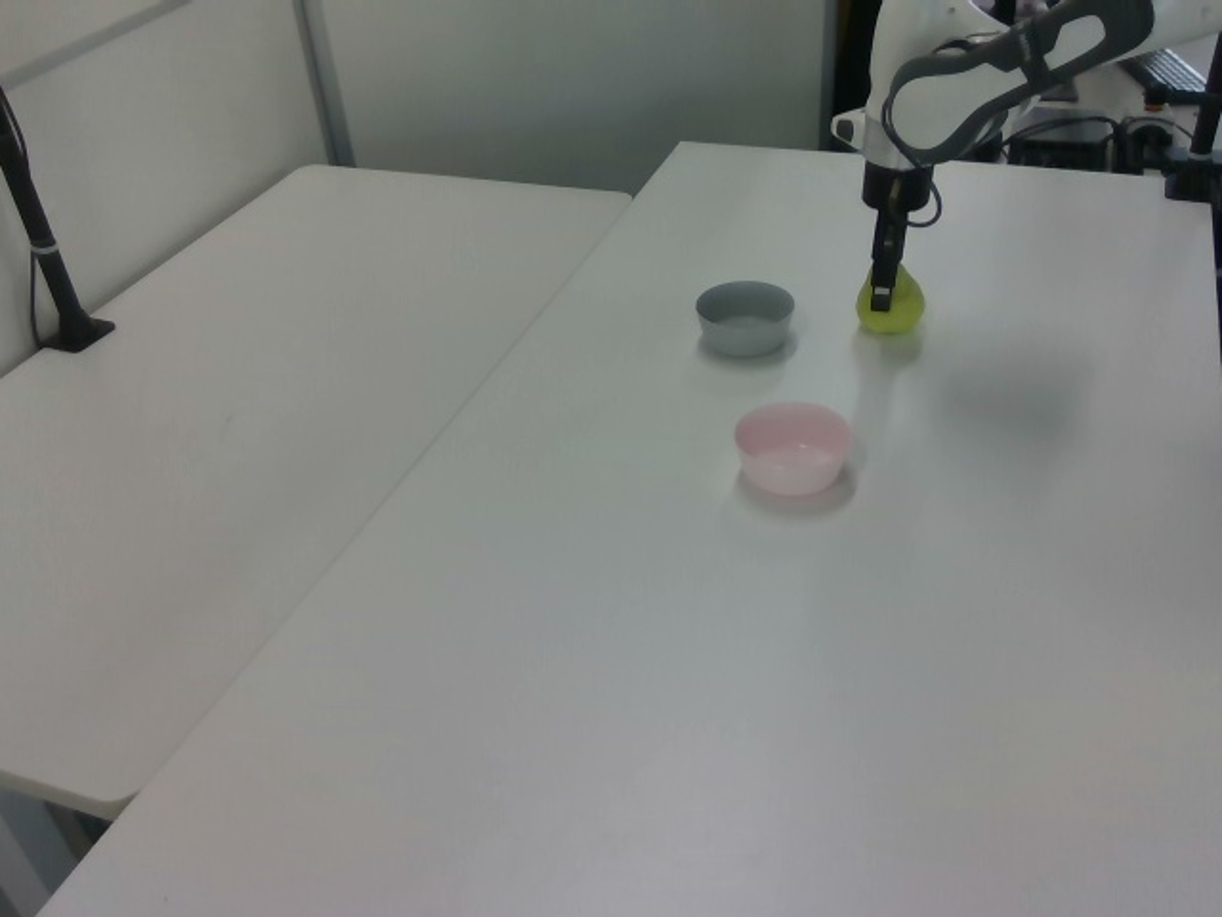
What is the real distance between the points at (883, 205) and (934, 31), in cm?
19.3
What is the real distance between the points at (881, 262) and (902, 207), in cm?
6.3
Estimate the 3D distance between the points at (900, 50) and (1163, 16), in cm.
27.4
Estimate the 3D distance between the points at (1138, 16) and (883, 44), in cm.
28.2
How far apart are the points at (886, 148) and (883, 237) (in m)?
0.105
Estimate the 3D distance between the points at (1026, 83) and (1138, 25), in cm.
10.0
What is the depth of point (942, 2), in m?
1.145
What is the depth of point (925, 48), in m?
1.166
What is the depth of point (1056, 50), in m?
1.002
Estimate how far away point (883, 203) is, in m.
1.280
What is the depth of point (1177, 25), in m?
0.965
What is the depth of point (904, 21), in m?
1.159
